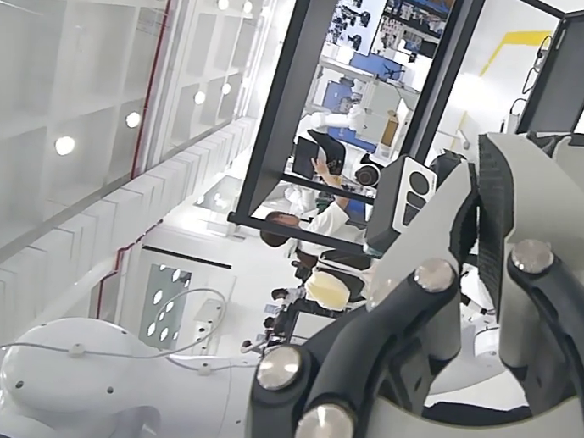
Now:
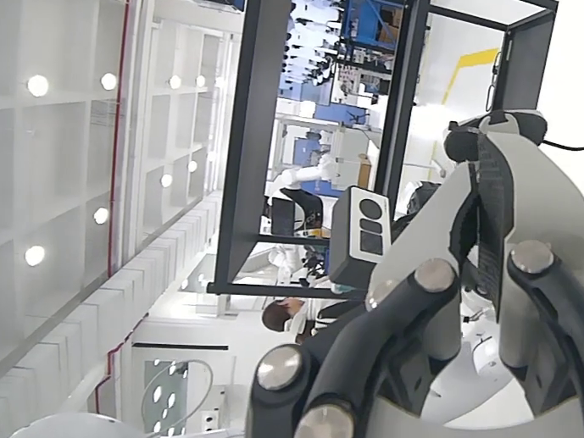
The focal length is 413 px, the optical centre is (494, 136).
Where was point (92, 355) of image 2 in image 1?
[104, 249]
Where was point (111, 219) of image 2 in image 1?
[142, 125]
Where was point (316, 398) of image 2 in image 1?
on the gripper
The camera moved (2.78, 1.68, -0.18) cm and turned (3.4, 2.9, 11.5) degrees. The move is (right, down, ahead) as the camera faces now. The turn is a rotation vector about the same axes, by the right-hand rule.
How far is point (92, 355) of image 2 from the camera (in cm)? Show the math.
In image 1: (104, 249)
Lens distortion: too large to triangulate
Depth ≈ 356.6 cm
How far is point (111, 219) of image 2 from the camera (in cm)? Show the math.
In image 1: (142, 125)
Lens distortion: too large to triangulate
Depth ≈ 418.9 cm
